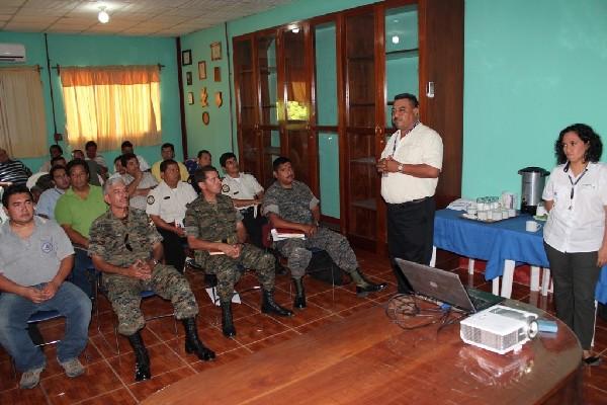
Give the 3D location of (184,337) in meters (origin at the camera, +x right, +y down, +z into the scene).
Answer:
(-0.85, 0.97, 3.70)

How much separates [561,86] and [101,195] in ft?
12.3

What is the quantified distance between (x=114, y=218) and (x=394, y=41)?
10.1ft

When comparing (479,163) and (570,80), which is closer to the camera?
(570,80)

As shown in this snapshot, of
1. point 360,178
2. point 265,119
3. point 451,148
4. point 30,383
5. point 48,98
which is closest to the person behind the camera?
point 30,383

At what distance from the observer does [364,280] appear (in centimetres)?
436

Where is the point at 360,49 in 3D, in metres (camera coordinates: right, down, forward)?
(0.58, -1.54, 5.19)

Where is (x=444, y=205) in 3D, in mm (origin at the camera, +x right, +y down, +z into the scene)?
(1281, 23, 4676)

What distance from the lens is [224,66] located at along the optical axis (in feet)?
25.9

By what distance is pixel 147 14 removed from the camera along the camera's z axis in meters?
6.76

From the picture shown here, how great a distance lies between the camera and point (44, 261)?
3.23m

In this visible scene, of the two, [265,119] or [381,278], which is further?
[265,119]

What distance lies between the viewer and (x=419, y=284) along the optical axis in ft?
7.53

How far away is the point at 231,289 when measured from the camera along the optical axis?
12.2 ft

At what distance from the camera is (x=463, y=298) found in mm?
2092

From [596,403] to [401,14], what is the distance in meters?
3.64

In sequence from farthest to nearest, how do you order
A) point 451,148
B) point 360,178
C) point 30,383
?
point 360,178 → point 451,148 → point 30,383

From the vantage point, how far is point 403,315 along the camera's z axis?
2.21 metres

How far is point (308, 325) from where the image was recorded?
12.4ft

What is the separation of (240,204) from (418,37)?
2.28m

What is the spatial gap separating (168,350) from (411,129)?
226cm

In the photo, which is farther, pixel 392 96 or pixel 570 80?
pixel 392 96

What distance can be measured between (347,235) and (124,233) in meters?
2.83
